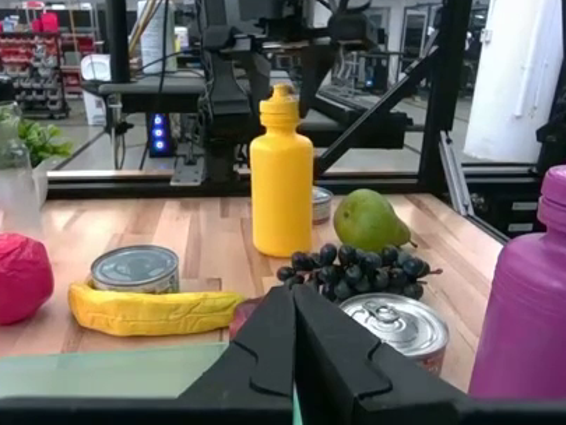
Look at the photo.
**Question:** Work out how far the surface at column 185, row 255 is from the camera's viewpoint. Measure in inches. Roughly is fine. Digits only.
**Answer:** 21

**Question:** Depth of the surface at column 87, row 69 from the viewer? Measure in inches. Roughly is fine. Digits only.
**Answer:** 167

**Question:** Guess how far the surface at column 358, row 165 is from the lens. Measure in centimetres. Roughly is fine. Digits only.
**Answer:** 93

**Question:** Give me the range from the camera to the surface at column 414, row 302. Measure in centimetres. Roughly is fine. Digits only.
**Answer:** 39

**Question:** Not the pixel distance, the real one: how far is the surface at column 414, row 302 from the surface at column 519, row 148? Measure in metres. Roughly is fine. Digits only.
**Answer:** 3.95

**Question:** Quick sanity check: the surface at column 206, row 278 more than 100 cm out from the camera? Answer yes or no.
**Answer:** no

